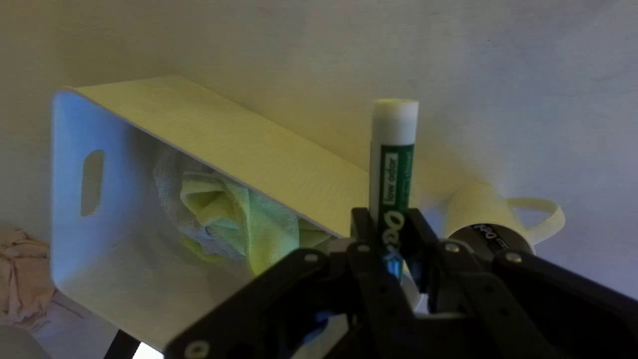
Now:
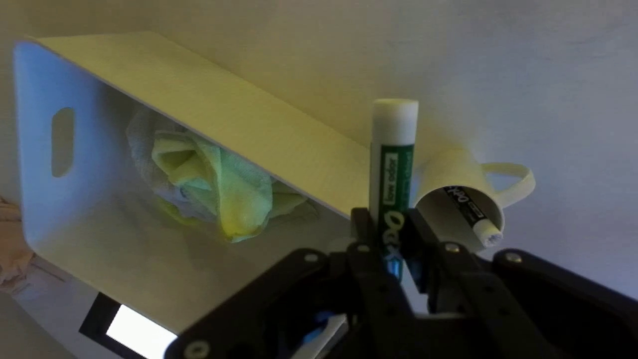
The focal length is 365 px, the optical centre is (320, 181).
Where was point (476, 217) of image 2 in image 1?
hidden
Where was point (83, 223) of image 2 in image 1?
[107, 261]
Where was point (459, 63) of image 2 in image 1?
[480, 100]
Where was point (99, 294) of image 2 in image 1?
[119, 331]
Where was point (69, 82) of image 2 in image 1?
[102, 126]
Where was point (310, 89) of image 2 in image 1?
[332, 127]
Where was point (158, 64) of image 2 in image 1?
[188, 108]
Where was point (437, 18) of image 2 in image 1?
[457, 58]
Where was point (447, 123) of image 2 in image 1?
[470, 159]
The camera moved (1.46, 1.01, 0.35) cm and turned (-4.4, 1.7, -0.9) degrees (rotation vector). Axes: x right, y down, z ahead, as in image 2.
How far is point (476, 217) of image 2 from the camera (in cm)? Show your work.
Same point in image 1: hidden, so can't triangulate
Depth by eye ≈ 34.0 cm
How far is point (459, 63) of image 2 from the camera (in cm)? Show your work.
Same point in image 1: (480, 100)
Lens distortion: small
Without the rotation = (480, 100) rotated by (4.4, -1.7, 0.9) degrees = (472, 74)
Parallax in x = 472 − 459 = 13 px
Pixels from centre = 472 − 320 = 152 px
Depth = (focal length × move right − pixels from centre × move ahead) / parallax = (365 × 1.46 − 152 × 0.35) / 13 = (532.9 − 53.2) / 13 = 479.7 / 13 = 36.9 cm
